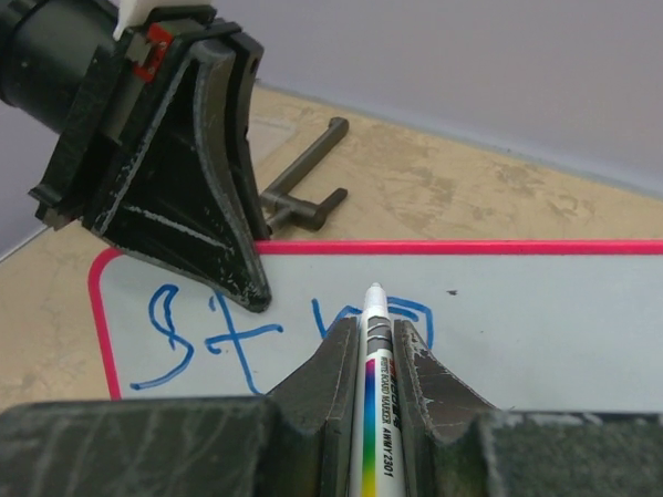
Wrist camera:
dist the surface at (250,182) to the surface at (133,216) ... 5.2 cm
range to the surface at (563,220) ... 53.7 cm
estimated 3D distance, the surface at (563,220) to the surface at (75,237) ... 60.7 cm
